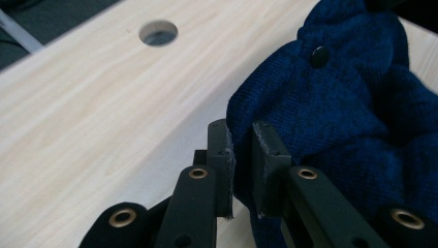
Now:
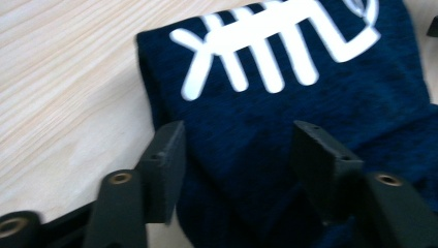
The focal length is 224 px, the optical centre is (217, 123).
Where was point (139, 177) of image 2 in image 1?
on the gripper
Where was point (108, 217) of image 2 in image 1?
on the gripper
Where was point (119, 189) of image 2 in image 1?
on the gripper
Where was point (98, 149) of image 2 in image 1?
out of view
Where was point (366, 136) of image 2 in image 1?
moved
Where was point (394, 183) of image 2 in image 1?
on the gripper
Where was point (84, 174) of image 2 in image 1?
out of view
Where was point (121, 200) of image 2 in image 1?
on the gripper
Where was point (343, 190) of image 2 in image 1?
on the gripper
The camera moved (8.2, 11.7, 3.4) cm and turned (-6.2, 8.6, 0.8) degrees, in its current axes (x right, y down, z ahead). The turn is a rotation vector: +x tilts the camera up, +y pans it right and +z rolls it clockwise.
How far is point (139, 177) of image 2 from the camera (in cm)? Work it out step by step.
Same point in image 1: it moves with the camera, so can't triangulate
Depth ≈ 6.6 cm
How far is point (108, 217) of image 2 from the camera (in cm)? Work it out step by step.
Same point in image 1: it moves with the camera, so can't triangulate
Depth ≈ 5.1 cm
